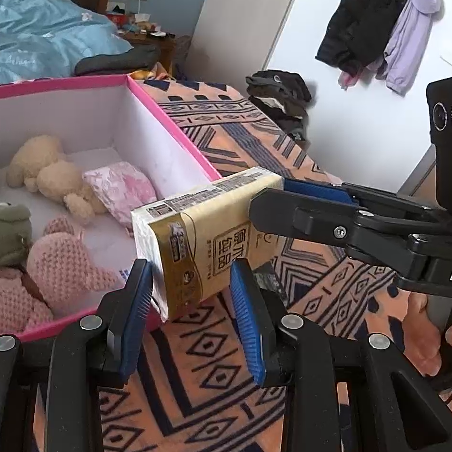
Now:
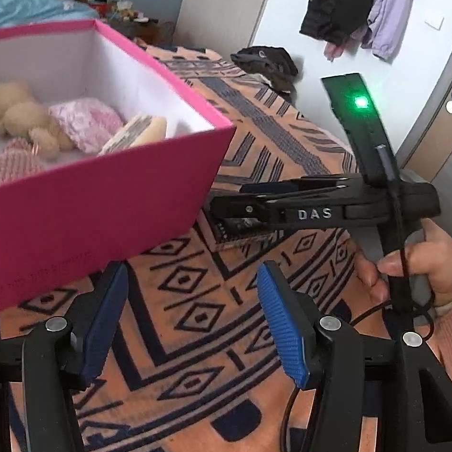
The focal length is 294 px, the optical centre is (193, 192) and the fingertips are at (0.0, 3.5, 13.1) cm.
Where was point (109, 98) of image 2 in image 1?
[139, 160]
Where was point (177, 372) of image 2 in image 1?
[200, 422]
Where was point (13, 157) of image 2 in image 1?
[62, 246]
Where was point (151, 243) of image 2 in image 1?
[181, 311]
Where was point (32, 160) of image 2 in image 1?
[79, 247]
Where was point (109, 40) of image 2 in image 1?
[140, 101]
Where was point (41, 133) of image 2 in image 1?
[76, 199]
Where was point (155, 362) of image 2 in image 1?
[184, 413]
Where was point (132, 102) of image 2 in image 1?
[164, 173]
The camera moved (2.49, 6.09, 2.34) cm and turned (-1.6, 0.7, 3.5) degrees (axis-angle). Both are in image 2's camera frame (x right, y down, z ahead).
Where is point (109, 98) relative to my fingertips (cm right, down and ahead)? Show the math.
In image 1: (139, 160)
Lens distortion: too large to triangulate
Depth: about 30.2 cm
Right of the camera: about -9.2 cm
Down from the camera: about -10.3 cm
From the fingertips = (right, down, depth) - fingertips = (-9.2, -10.3, 30.2) - (0.0, 3.5, 13.1) = (-9.2, -13.8, 17.1) cm
Would closing now pinch that exact spot? no
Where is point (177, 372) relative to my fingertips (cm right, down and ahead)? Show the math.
In image 1: (200, 422)
Lens distortion: too large to triangulate
Depth: about 16.2 cm
Right of the camera: about -1.0 cm
Down from the camera: about 11.5 cm
From the fingertips = (right, down, depth) - fingertips = (-1.0, 11.5, 16.2) - (0.0, 3.5, 13.1) = (-1.0, 8.0, 3.1) cm
Would closing now pinch that exact spot? no
